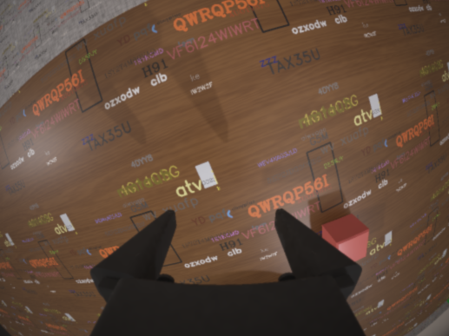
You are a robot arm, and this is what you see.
<question>Gripper frame: the cube's up/down offset from the tool axis (inches)?</question>
<answer>1.4 inches down</answer>
<question>Looking down the gripper's axis, how far ahead of the tips is the cube (inches)?</question>
<answer>0.8 inches</answer>
<question>Is the surface at column 214, row 262 still farther away than 3.2 inches along the line the tool tip is pointing? (Y/N)</question>
<answer>N</answer>
<question>The surface at column 160, row 139 is how far from the camera (inches)?</question>
<answer>6.0 inches</answer>
